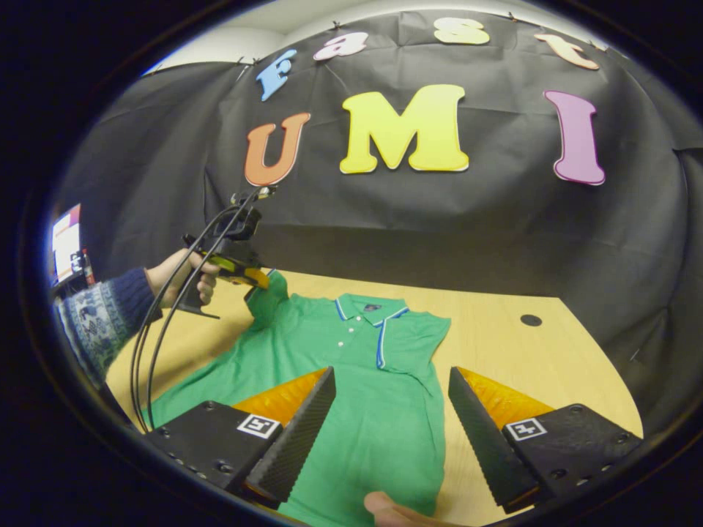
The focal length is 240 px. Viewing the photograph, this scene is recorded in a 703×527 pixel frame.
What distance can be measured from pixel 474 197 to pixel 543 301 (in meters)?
0.37

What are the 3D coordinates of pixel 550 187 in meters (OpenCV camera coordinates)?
(0.454, -0.216, 0.378)

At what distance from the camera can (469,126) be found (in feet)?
1.41

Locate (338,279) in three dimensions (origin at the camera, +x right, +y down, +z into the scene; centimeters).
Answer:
(-4.0, 5.4, 71.6)

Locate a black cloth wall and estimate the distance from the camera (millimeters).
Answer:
[481,220], 489 millimeters

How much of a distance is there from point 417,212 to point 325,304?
0.34 metres

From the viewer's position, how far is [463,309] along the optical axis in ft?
1.60

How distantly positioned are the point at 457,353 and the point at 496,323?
0.14m

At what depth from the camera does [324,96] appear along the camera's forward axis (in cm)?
58.0

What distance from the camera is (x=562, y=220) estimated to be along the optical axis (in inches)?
15.29

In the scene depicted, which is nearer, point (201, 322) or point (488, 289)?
point (201, 322)

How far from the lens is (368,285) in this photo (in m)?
0.66

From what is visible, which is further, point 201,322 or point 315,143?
point 315,143

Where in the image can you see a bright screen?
[66, 245]

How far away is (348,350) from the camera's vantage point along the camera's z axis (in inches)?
15.31

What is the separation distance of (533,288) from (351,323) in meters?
0.49

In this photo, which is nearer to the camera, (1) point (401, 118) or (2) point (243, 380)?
(2) point (243, 380)

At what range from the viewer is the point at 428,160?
505 mm

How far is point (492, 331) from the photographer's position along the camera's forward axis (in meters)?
0.39
